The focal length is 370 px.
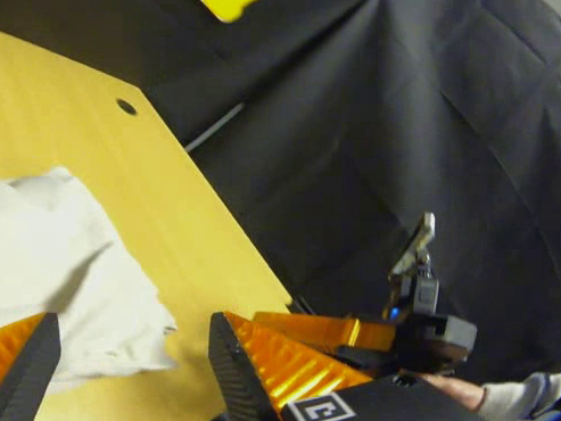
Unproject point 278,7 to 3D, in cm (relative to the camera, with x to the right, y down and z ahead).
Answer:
(3.7, -56.7, 79.8)

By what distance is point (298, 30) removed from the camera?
0.944 meters

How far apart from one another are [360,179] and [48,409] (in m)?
1.078

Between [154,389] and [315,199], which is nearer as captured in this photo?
[154,389]

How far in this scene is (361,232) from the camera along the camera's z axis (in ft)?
3.932

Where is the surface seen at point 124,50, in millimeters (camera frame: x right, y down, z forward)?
(-325, -402, 675)

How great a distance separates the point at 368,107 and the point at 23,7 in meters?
0.987

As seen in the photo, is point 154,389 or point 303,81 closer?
point 154,389

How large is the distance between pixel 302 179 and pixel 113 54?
0.695 metres

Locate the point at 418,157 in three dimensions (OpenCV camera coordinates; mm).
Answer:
(470, -171, 1149)

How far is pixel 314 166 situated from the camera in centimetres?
113.6

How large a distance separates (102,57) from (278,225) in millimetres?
767

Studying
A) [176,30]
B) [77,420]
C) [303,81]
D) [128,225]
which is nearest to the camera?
[77,420]

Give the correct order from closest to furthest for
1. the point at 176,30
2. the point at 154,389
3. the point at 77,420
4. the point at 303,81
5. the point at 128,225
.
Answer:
the point at 77,420 → the point at 154,389 → the point at 128,225 → the point at 176,30 → the point at 303,81

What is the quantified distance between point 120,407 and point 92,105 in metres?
0.603

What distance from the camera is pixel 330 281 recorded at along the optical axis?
4.015 ft

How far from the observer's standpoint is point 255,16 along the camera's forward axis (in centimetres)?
78.8

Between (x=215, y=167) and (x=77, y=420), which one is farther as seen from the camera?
(x=215, y=167)

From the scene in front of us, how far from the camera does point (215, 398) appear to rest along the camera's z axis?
37.6 centimetres

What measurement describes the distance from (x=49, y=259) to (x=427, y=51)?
1.212m

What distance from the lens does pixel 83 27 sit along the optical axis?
1.776 ft

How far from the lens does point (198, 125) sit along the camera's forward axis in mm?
1150

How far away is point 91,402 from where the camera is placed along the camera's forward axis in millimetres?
239
